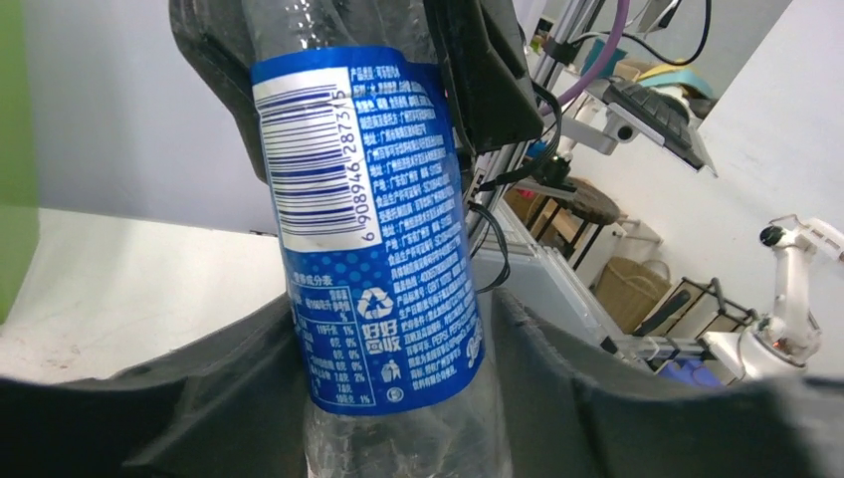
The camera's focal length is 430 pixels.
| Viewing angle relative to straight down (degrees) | 60 |
